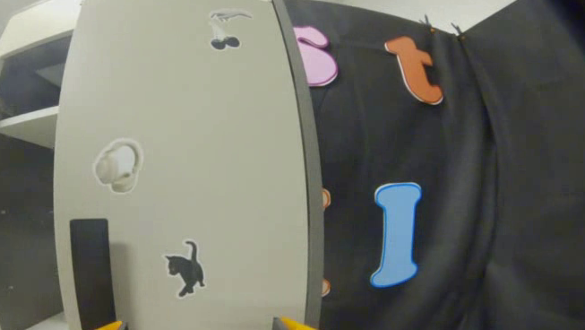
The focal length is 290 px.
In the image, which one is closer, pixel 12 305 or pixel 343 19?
pixel 12 305

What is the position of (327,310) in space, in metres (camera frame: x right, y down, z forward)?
(0.130, 0.459, 0.733)

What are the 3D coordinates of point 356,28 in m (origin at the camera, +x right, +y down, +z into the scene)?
(0.251, -0.516, 0.859)

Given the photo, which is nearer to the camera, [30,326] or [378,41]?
[30,326]

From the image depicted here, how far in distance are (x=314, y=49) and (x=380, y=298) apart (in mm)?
848

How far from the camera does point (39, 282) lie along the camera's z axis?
1.249 feet

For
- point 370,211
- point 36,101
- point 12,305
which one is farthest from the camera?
point 370,211

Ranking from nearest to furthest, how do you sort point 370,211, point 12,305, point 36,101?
1. point 12,305
2. point 36,101
3. point 370,211

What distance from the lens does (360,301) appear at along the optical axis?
2.482 ft

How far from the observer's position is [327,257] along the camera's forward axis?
745mm

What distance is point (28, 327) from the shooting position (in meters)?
0.294

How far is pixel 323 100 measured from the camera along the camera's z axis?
2.586 feet

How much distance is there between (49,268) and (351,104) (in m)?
0.922

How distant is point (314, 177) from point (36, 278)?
59.8 centimetres

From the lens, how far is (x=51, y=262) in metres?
0.444

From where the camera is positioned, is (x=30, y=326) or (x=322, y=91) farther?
(x=322, y=91)

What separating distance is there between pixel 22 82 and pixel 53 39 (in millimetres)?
148

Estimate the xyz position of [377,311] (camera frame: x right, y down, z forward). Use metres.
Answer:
(0.302, 0.483, 0.765)

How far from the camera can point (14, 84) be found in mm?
340

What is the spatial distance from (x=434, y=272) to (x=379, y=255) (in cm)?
24.4

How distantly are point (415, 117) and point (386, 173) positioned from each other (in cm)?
23.7

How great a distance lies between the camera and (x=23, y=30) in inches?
12.08

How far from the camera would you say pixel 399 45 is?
884 millimetres
